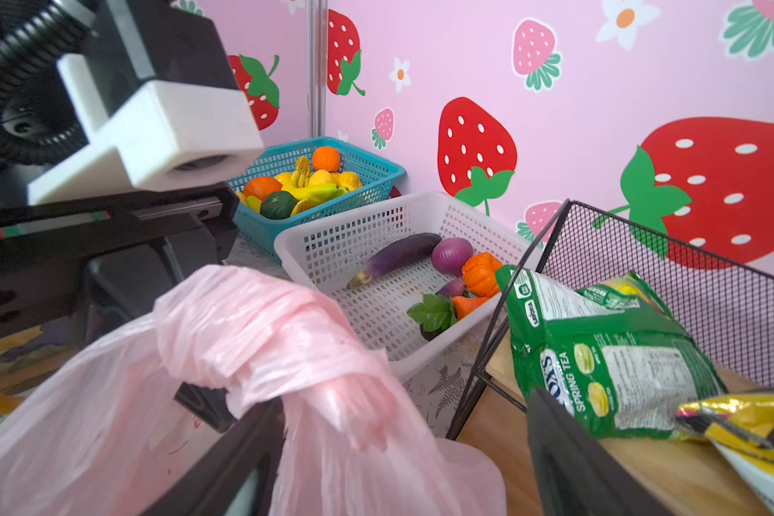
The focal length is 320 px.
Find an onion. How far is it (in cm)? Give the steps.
Location: (452, 253)
Endpoints: (441, 272), (461, 238)
Span in pixels = √((461 − 441)² + (272 − 238)²) = 39 px
Actual span ≈ 6.6 cm
Distance from the camera = focal length × actual span ÷ span in pixels = 320 × 6.6 ÷ 39 = 54.2 cm
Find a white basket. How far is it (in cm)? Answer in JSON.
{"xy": [323, 249], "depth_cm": 48.8}
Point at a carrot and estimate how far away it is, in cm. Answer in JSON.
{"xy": [461, 303], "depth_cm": 42.7}
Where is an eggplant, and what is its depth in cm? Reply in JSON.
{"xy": [411, 249], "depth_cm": 56.6}
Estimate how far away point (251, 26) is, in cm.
68.9
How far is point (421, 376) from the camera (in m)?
0.410
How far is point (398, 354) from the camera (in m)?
0.426
